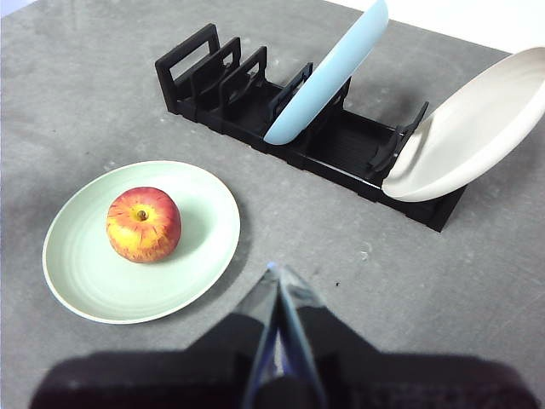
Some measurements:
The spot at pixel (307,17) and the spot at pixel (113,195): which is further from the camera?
That's the spot at pixel (307,17).
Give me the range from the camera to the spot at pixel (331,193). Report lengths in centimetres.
I'd estimate 46.3 centimetres.
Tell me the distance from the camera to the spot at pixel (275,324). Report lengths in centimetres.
About 11.4 centimetres.
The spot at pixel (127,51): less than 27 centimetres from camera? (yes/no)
No.
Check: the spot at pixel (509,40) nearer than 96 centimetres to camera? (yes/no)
Yes.
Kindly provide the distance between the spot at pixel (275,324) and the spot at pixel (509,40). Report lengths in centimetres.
70.3 centimetres or so.
